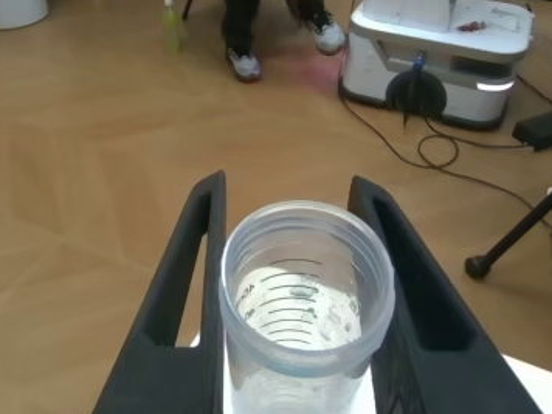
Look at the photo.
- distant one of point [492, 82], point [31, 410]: point [492, 82]
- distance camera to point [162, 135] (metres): 1.68
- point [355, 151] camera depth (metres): 1.65
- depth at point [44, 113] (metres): 1.76
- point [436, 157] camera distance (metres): 1.64
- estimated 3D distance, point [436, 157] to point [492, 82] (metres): 0.30
